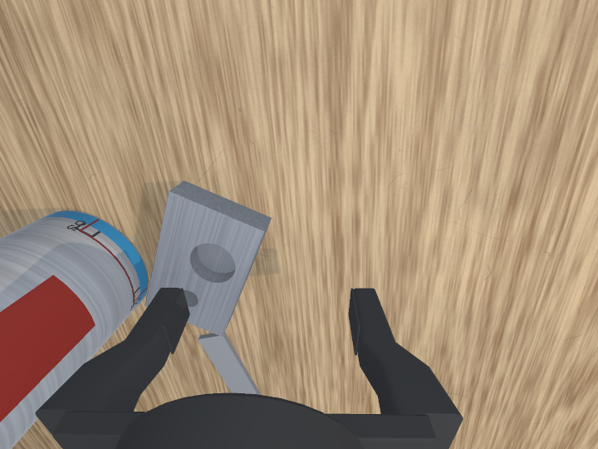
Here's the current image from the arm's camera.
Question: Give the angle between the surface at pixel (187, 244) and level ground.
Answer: Roughly 0 deg

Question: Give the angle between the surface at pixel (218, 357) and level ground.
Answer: Roughly 0 deg

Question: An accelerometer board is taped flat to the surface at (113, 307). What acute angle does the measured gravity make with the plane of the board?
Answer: Roughly 0 deg

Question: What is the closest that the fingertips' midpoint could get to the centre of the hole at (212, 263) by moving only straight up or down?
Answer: Roughly 1.2in

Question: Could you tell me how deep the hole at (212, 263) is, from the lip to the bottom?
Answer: Roughly 0.3in

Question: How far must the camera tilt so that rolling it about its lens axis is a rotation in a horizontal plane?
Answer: Roughly 28 deg

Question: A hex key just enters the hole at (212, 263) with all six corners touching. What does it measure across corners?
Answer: Roughly 0.9in

